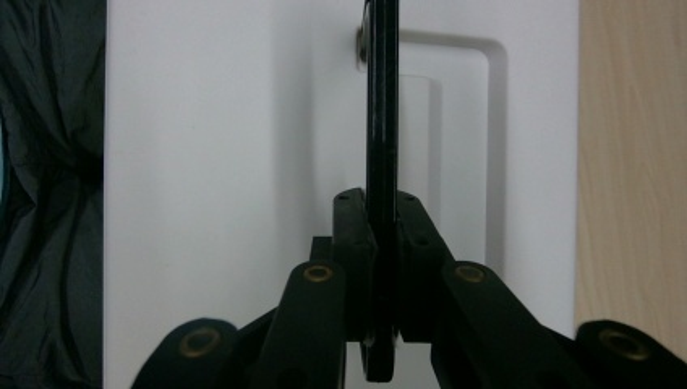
dist the surface at (682, 277) to the surface at (634, 260) = 0.052 m
viewer distance to the surface at (611, 94) = 0.328 m
camera-to-surface at (580, 138) distance = 0.322 m
